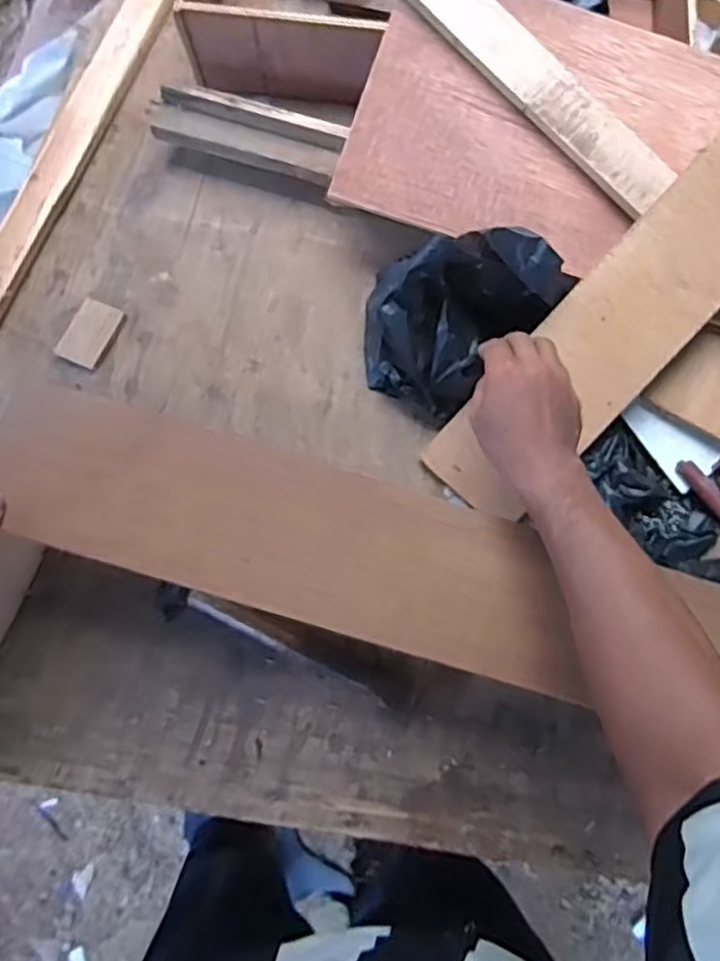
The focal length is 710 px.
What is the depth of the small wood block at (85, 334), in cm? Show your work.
Opposite edges: (107, 303), (72, 365)
Actual span ≈ 7.1 cm
Span in the image = √((107 - 72)² + (365 - 303)²) = 71 px
Depth = focal length · actual span / span in the image = 710 · 7.1 / 71 = 71.0 cm
